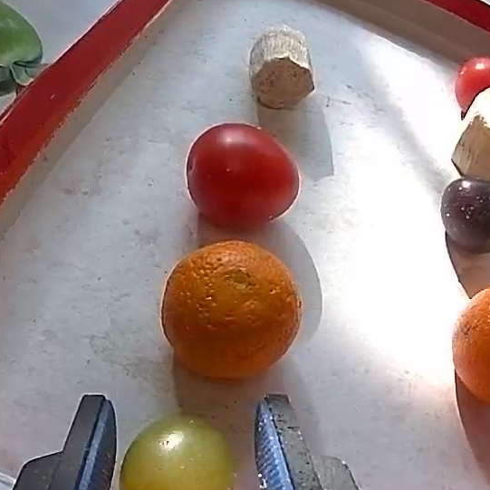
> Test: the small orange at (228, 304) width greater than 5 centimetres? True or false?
false
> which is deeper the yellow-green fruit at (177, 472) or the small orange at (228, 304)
the small orange
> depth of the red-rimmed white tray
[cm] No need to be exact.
15 centimetres
